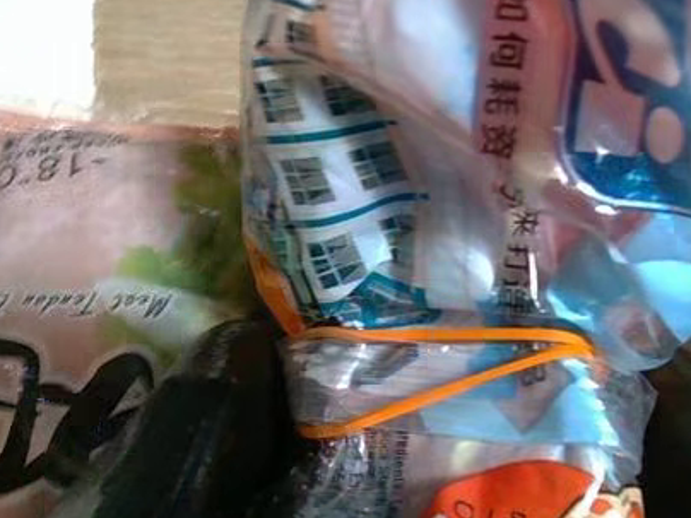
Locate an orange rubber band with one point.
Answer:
[448, 387]

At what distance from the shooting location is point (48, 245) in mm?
112

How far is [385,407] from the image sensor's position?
0.073m

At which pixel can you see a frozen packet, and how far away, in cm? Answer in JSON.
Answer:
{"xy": [31, 325], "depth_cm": 10.3}

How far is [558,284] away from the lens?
0.235 feet

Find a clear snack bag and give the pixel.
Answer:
[510, 135]

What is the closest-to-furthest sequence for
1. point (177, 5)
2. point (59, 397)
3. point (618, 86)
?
point (618, 86) < point (59, 397) < point (177, 5)

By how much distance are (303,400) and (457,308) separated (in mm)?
19

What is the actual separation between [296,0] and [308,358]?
0.037m

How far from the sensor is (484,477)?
0.068 meters

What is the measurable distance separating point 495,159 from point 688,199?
0.019 meters

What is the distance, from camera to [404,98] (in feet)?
0.218

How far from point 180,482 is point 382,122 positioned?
39 millimetres

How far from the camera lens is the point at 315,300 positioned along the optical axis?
0.079 meters

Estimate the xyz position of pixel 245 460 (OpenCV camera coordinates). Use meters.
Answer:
(-0.010, 0.021, 0.072)

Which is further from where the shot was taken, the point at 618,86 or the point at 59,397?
the point at 59,397

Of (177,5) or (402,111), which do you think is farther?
(177,5)

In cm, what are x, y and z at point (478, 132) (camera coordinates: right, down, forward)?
(1.3, -1.2, 6.7)

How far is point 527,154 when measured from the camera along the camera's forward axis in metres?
0.067

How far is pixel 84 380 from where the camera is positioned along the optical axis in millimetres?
98
